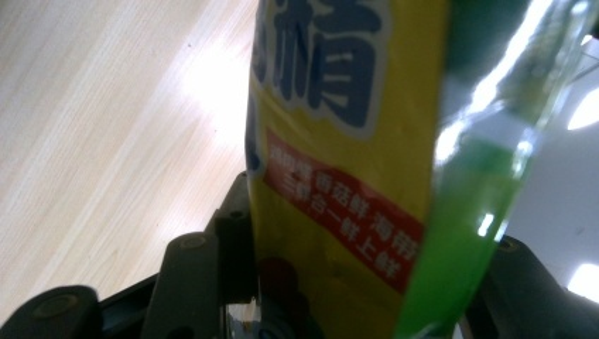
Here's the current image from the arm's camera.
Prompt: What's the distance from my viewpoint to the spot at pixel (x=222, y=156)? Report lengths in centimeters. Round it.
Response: about 30 cm

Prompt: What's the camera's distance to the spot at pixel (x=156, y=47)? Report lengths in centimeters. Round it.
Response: about 21 cm

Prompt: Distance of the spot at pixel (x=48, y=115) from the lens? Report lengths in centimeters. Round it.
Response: about 18 cm

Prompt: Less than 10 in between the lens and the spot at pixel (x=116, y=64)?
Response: yes

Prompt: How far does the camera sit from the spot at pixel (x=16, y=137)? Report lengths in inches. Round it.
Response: about 7 in

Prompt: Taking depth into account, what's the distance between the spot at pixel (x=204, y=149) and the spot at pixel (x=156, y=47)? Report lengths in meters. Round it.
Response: about 0.10 m

